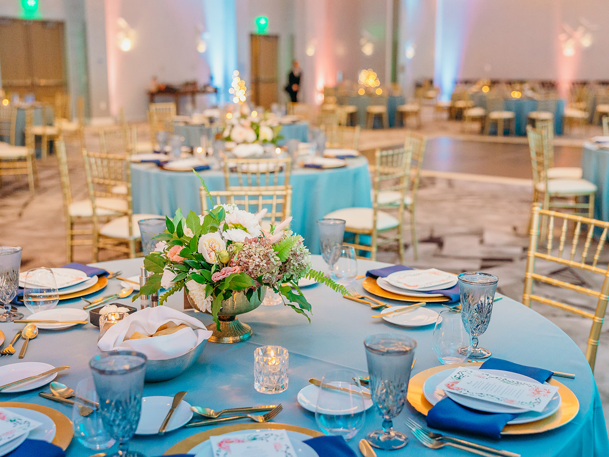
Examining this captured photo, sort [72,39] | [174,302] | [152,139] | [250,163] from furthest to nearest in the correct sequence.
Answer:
[72,39] > [152,139] > [250,163] > [174,302]

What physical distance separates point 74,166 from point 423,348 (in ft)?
26.6

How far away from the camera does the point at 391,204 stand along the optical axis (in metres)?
4.31

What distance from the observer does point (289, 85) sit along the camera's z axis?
15806mm

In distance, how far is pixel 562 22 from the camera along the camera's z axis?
55.9 ft

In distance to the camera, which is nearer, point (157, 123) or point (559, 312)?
point (559, 312)

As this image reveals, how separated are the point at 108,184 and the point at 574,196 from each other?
3.89 m

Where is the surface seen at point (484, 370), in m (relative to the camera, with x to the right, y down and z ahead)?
(0.39, 0.30, 1.28)

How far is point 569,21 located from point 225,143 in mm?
15608

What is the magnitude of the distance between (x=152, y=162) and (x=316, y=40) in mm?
14259

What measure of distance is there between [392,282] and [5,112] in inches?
315

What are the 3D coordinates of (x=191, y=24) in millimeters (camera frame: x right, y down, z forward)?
(-2944, -5299, 15531)

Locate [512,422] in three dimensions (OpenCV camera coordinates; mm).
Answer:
(378, 351, 1084)

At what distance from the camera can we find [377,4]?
18.4 metres

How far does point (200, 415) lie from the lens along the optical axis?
1.14m

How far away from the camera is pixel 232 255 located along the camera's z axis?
140cm

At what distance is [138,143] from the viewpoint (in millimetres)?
6860

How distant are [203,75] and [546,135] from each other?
12.5 metres

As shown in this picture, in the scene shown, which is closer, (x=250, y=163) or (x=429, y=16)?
(x=250, y=163)

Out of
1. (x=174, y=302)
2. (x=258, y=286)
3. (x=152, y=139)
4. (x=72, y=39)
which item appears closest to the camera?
(x=258, y=286)

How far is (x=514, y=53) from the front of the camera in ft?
59.6

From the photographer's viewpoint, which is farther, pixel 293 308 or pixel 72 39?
pixel 72 39

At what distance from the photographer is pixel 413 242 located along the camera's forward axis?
14.7 ft
